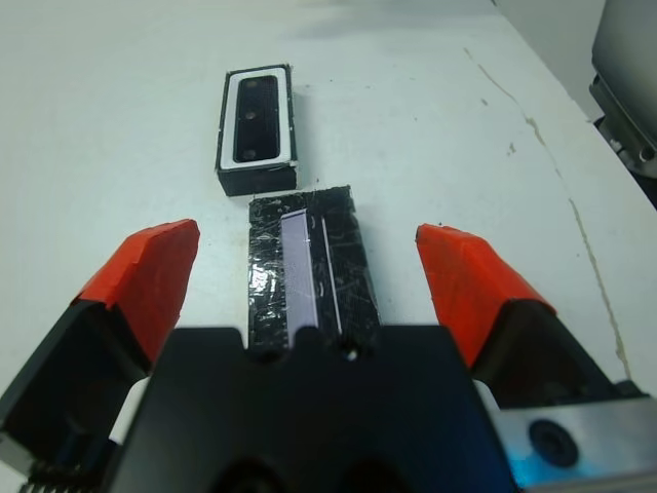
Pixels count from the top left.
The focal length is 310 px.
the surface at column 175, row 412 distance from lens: 4.7 cm
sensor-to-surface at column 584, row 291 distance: 14.6 cm
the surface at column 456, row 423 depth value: 4.5 cm
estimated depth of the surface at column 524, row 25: 26.8 cm
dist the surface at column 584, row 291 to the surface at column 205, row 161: 23.6 cm
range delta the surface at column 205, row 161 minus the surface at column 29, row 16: -18.2 cm
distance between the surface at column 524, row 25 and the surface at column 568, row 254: 24.1 cm
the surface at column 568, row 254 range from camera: 15.7 cm
